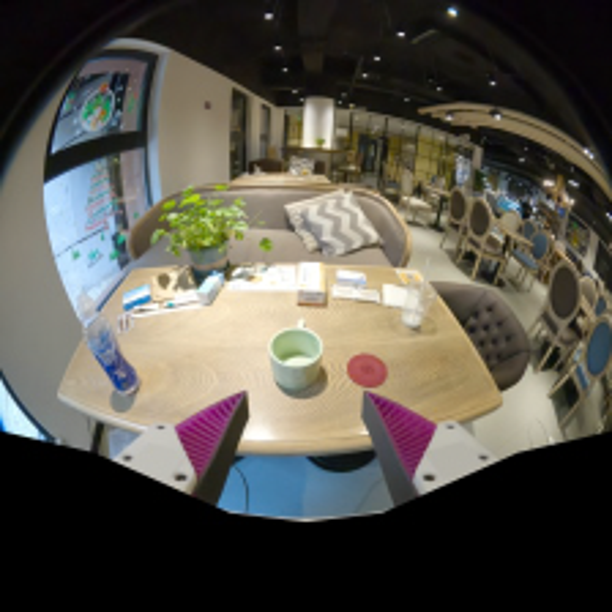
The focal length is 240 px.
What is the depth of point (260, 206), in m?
1.58
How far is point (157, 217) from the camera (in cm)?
137.0
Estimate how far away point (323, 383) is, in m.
0.46
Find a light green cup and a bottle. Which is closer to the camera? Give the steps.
Light green cup: at (296, 353), depth ≈ 50.1 cm
Bottle: at (124, 375), depth ≈ 36.1 cm
Depths: 36.1 < 50.1
Answer: bottle
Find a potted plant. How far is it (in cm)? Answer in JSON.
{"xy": [200, 225], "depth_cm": 60.8}
